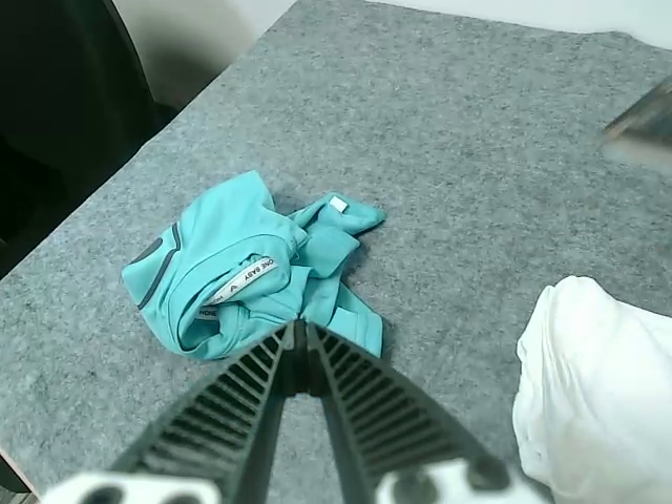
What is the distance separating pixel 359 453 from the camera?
8.3 cm

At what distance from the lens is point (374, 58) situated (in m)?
0.512

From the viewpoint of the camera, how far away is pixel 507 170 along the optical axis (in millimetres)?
395

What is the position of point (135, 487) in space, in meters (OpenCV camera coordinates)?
(-0.030, 0.036, 0.073)

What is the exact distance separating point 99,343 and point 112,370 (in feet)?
0.096

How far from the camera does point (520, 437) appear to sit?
28.1cm

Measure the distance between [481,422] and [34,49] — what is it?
2.306 feet

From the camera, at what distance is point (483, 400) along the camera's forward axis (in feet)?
0.978

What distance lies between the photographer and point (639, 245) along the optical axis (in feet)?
1.103

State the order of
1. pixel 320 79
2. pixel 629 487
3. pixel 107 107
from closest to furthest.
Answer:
pixel 629 487, pixel 320 79, pixel 107 107

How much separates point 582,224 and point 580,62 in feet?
0.619

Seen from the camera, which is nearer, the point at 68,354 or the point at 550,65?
the point at 68,354

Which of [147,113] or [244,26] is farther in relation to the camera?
[244,26]

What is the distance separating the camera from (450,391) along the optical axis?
1.001ft

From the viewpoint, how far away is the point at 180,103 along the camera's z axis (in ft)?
3.362

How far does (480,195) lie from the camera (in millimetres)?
386

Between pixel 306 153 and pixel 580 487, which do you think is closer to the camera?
pixel 580 487

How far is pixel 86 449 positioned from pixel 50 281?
16.4 centimetres

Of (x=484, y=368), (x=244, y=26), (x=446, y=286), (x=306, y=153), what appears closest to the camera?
(x=484, y=368)

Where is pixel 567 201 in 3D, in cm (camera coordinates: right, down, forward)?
(18.0, -4.0, 36.8)

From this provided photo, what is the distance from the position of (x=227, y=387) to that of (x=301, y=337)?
28 mm

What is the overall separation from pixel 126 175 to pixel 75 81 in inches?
9.86

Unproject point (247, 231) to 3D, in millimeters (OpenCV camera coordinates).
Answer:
(-63, -16, 346)
